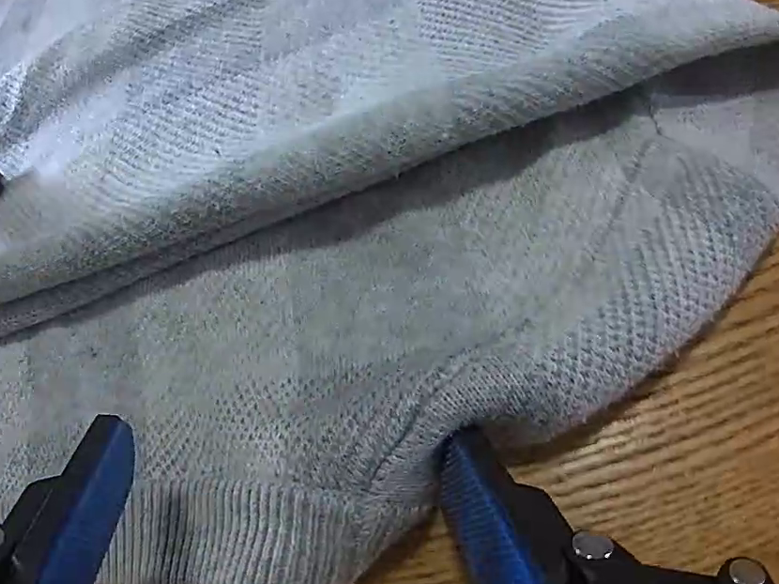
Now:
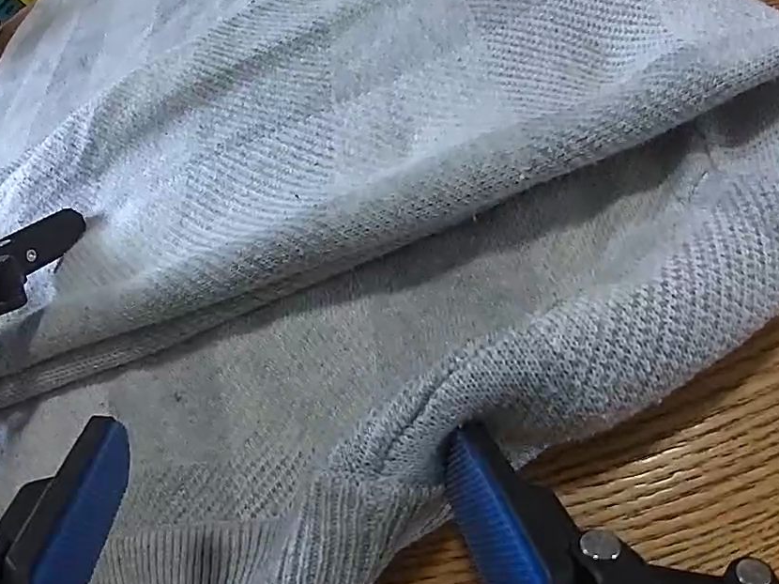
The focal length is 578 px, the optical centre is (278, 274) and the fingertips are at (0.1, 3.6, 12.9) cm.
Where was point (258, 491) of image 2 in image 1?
[170, 448]
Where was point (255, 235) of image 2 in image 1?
[174, 190]
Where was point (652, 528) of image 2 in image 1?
[577, 496]
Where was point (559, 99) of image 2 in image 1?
[491, 61]
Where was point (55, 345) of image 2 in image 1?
out of view
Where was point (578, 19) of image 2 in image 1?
out of view
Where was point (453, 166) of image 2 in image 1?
[376, 123]
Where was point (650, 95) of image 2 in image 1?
[585, 60]
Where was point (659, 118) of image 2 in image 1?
[593, 84]
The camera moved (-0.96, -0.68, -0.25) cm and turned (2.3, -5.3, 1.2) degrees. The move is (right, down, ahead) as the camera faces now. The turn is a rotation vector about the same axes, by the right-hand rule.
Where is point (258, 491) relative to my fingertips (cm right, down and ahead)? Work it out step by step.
Match in image 1: (170, 448)
Lens distortion: too large to triangulate
Depth by eye ≈ 16.4 cm
Right of the camera ≈ -0.6 cm
Down from the camera ≈ 6.5 cm
Offset = (right, down, depth) - fingertips = (-0.6, 6.5, 16.4) - (0.1, 3.6, 12.9) = (-0.7, 2.9, 3.5) cm
Would closing now pinch that exact spot? no
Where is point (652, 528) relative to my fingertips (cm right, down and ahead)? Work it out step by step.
Match in image 1: (577, 496)
Lens distortion: too large to triangulate
Depth by eye ≈ 11.2 cm
Right of the camera ≈ 9.4 cm
Down from the camera ≈ 6.3 cm
Offset = (right, down, depth) - fingertips = (9.4, 6.3, 11.2) - (0.1, 3.6, 12.9) = (9.3, 2.7, -1.7) cm
Would closing now pinch that exact spot? no
